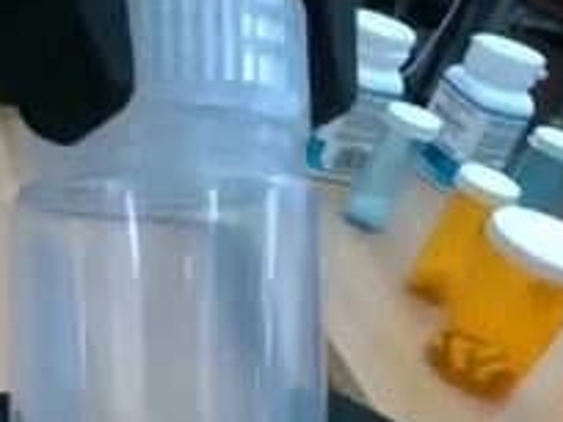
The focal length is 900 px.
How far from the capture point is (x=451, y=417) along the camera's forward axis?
363 millimetres

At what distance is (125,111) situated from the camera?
3.38 inches

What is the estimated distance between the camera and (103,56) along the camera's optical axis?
0.081 m

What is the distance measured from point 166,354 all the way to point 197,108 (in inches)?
0.94

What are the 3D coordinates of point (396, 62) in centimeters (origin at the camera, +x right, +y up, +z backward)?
(5.4, 7.6, -49.1)

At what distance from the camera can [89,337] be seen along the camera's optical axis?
0.086 meters

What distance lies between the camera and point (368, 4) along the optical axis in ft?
11.865

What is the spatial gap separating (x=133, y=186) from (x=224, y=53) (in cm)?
1.6

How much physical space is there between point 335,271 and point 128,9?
1.136 feet

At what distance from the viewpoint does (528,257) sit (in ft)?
1.174

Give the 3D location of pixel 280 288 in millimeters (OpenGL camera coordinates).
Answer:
(-1, -8, -91)

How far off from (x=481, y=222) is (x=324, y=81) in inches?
12.55

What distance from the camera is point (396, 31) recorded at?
49.2 cm

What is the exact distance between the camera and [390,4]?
3.675 m

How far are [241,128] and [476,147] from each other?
18.33 inches

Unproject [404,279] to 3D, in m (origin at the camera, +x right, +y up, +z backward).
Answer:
(0.054, -0.033, -0.445)

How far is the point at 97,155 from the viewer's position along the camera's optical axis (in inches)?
3.37
